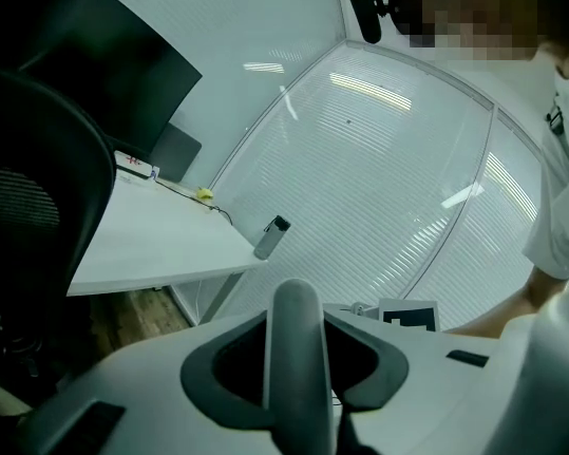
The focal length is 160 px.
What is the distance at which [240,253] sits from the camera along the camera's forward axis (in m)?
0.602

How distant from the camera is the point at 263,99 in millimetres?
815

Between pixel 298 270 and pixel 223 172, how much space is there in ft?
2.426

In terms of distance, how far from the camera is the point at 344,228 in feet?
2.185

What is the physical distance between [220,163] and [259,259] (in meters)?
0.642

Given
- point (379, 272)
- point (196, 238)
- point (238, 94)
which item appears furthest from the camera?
point (238, 94)

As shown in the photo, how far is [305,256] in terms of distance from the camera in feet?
2.347

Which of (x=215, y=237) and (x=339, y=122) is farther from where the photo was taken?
(x=339, y=122)

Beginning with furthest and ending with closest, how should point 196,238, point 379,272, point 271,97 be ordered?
point 271,97 → point 379,272 → point 196,238

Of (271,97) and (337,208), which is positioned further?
(271,97)

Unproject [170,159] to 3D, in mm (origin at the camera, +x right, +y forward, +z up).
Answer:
(-528, 630, 312)

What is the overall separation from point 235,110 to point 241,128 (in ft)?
0.377

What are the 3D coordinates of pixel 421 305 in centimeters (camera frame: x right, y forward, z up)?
(13.1, 11.3, -7.6)

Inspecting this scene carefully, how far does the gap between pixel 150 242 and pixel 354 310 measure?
444mm

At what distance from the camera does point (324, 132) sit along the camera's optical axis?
2.466ft

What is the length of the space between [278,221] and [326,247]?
24.4 centimetres

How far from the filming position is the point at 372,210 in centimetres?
62.9

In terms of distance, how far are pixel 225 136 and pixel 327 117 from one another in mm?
577

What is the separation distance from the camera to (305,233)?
728mm

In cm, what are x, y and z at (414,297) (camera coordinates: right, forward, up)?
(54.2, 51.4, -29.3)

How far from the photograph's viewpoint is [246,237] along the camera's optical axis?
2.772 ft

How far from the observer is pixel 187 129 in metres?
0.643
